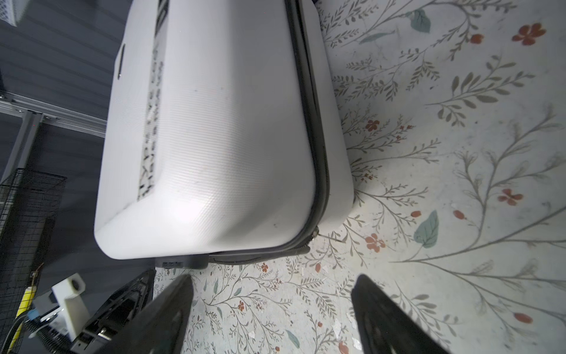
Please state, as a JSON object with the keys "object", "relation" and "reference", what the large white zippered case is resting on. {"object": "white case", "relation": "on", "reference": "floral-patterned surface"}
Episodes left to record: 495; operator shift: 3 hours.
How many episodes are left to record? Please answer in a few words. 495 episodes
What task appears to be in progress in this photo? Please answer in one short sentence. The gripper appears to be approaching or handling a white case.
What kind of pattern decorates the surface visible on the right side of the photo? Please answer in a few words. Branches, leaves and small flowers
My camera shows the luggage at (214, 138); should I move up or down in this frame to point straight at it? In the gripper's camera frame, the direction toward the luggage at (214, 138) is up.
